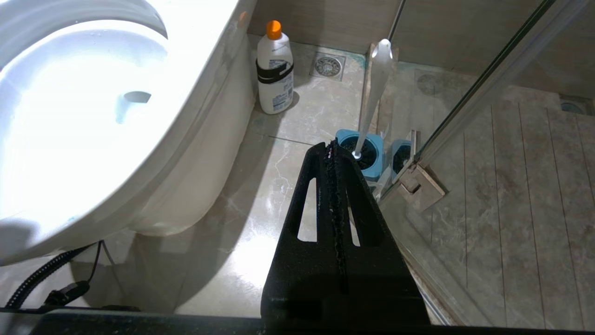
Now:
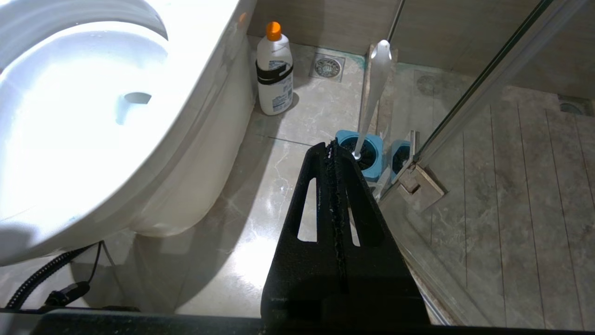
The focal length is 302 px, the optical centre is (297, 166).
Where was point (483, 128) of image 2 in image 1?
[485, 128]
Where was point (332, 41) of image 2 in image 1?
[333, 40]
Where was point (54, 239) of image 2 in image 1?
[53, 239]
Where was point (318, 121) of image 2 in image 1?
[318, 120]
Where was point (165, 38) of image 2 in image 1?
[165, 37]
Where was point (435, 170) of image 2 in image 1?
[436, 170]
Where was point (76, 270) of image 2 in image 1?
[76, 269]
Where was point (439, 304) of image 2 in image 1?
[439, 303]
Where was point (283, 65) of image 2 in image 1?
[284, 64]
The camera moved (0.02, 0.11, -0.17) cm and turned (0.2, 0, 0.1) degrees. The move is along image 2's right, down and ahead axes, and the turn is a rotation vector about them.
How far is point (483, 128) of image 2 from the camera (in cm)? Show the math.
In image 1: (485, 128)
Lens distortion: small
Without the rotation = (485, 128) rotated by (-0.2, 0, -0.1) degrees = (485, 129)
Disparity in x = 485 - 483 = 2 px, too small to triangulate
Depth by eye: about 29.6 cm
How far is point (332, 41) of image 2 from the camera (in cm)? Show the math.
In image 1: (333, 40)
Lens distortion: small
Without the rotation = (333, 40) rotated by (-0.2, 0, -0.1) degrees = (333, 41)
Disparity in x = 333 - 332 = 1 px, too small to triangulate
Depth by eye: about 89.2 cm
